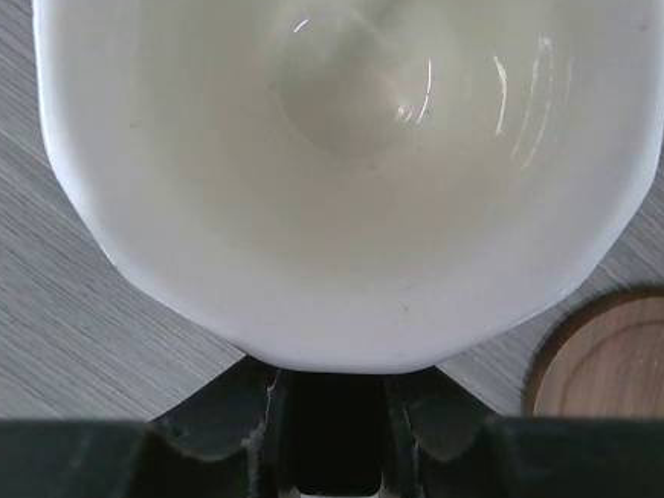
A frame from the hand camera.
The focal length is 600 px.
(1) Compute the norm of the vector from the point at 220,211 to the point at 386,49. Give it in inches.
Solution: 1.9 inches
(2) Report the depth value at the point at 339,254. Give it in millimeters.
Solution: 94 millimeters, roughly.
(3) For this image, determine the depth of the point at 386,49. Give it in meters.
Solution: Roughly 0.111 meters from the viewpoint.
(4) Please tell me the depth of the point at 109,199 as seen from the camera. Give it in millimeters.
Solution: I'd say 81 millimeters.
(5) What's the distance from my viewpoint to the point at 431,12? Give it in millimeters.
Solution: It's roughly 105 millimeters from the lens.
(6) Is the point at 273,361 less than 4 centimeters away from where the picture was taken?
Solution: no
